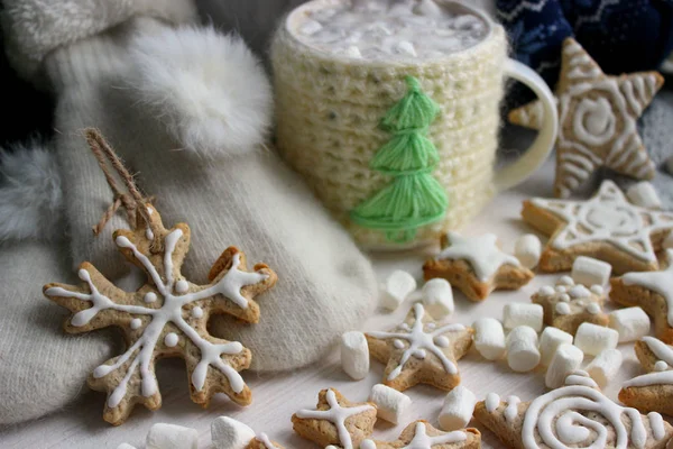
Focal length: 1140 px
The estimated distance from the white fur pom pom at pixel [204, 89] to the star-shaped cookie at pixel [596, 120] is 0.173 m.
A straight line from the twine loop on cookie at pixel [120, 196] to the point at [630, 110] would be 0.220 m long.
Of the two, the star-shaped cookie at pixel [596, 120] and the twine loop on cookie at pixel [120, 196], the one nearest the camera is the twine loop on cookie.
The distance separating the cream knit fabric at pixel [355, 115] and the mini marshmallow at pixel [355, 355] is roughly 0.090 m.
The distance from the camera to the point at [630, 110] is 0.487 m.
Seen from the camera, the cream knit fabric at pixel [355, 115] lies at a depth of 0.423 m.
